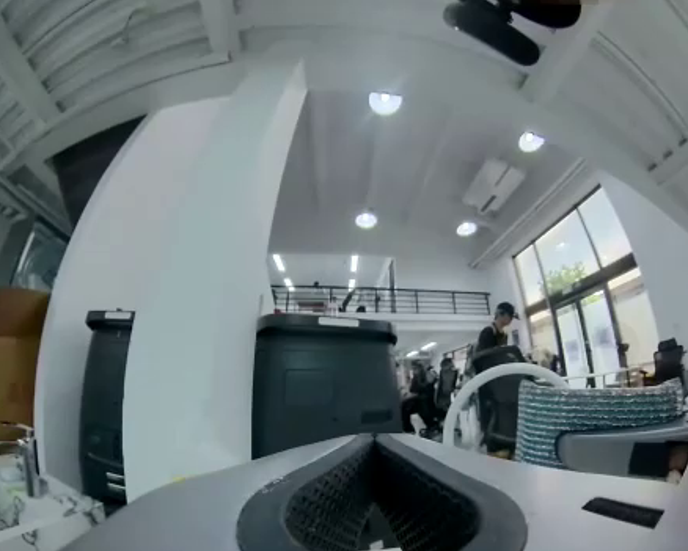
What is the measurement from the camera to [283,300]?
6.314 meters

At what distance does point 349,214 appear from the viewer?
6.304 m

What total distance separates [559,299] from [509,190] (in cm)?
289.1

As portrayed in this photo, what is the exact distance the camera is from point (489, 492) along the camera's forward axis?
0.042m

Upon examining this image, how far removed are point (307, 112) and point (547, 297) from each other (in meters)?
6.871

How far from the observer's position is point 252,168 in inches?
24.04

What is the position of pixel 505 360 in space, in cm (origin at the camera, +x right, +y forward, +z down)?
(88.4, 107.6, 44.2)

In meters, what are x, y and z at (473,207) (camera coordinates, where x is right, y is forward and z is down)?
(3.284, 5.658, -1.850)

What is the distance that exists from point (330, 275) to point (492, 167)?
4.723 m

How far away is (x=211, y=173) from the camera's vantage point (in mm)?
590

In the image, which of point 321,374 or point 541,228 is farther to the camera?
point 541,228

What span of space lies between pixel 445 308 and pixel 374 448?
685.5 centimetres

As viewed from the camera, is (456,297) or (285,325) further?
(456,297)

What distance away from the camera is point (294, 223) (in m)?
6.394

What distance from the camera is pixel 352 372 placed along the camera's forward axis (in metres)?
0.716

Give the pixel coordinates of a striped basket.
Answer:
(597, 423)

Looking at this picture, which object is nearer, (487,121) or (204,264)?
(204,264)

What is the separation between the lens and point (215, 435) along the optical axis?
1.204 ft
